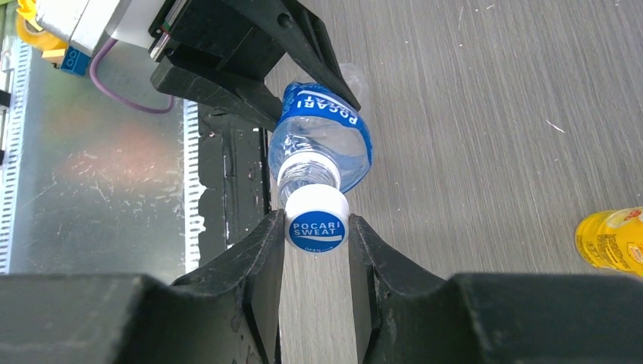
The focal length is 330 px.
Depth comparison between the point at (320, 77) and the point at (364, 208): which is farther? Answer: point at (364, 208)
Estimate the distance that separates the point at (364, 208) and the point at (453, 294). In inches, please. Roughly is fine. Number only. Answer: 16
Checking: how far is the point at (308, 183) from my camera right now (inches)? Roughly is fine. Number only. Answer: 6
